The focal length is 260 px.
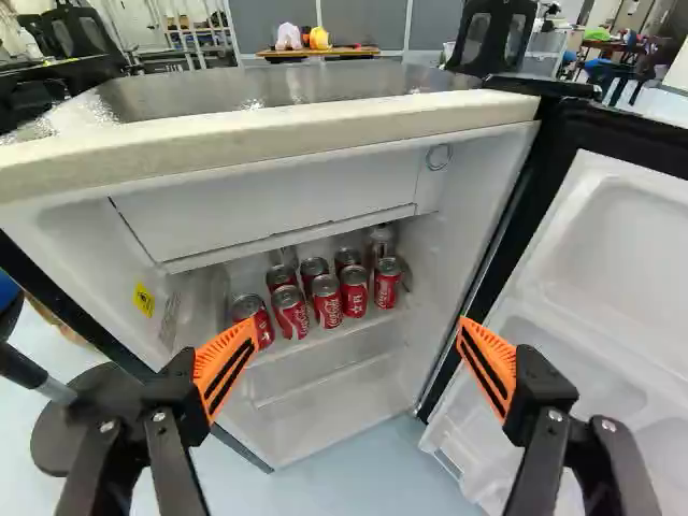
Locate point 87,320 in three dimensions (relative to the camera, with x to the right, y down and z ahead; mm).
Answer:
(-223, 44, 209)

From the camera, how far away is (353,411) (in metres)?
0.74

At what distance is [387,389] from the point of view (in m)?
0.78

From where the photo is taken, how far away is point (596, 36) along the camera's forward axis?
141.95 inches

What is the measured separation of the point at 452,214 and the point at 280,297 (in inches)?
12.20

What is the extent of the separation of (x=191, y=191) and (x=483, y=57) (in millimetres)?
1782

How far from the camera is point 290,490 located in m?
0.61

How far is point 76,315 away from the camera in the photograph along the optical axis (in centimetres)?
20.3

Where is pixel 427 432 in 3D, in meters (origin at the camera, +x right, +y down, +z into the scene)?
(0.171, 0.387, 0.602)

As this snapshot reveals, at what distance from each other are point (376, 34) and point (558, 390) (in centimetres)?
324.6

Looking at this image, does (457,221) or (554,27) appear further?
(554,27)

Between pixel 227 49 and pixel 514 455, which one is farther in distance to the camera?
pixel 227 49

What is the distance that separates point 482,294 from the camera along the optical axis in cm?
38.1

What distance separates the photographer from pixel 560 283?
271 mm

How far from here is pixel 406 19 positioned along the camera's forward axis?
235.8 cm

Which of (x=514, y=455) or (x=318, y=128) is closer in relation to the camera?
(x=318, y=128)

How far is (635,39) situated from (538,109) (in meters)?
5.80

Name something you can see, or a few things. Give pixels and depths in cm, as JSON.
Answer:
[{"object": "shelf", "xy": [342, 332], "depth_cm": 50.3}, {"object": "open fridge", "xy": [270, 143], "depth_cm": 17.2}]
